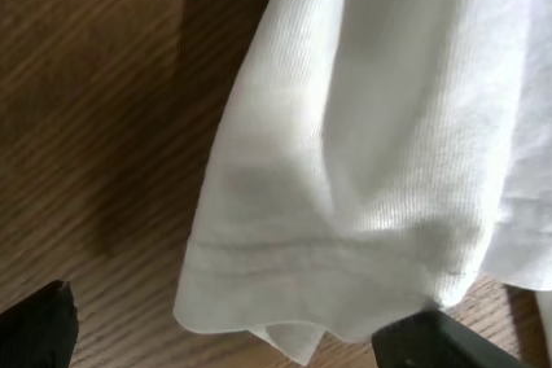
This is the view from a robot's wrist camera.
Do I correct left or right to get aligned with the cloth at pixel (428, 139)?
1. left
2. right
2
